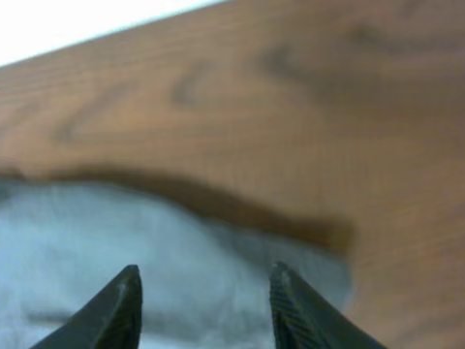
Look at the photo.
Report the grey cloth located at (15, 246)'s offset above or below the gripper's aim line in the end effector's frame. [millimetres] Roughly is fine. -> down: 138 millimeters
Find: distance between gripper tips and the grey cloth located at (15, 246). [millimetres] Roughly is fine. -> 314 millimeters
